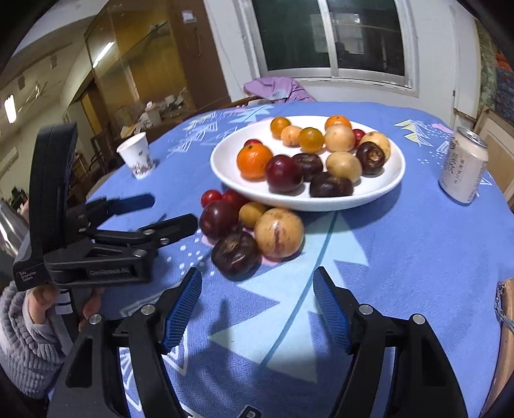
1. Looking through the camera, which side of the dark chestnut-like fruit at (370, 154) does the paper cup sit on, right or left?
left
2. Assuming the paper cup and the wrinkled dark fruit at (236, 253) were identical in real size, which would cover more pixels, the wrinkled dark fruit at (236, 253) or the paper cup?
the wrinkled dark fruit
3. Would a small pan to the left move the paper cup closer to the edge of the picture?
no
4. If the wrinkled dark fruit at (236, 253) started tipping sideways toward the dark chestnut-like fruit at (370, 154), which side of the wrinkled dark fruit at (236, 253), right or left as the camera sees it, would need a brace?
right
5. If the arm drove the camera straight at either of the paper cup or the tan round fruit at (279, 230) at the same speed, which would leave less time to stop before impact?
the tan round fruit
